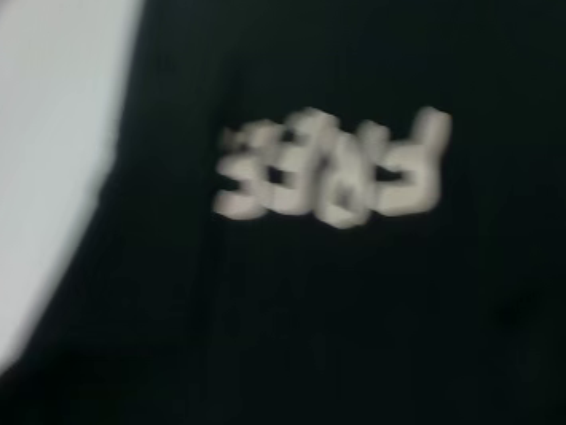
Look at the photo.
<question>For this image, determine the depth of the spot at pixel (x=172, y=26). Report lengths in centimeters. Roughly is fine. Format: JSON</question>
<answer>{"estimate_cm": 64}</answer>
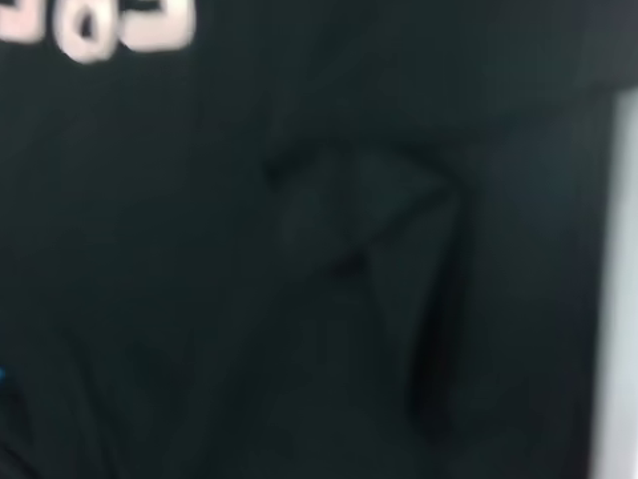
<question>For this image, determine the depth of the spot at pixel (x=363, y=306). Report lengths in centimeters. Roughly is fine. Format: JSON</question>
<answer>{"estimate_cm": 25}</answer>
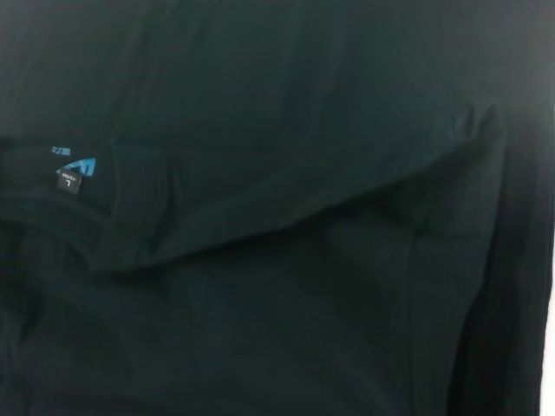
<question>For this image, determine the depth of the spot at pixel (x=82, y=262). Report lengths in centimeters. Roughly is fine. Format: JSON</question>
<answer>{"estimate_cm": 32}</answer>
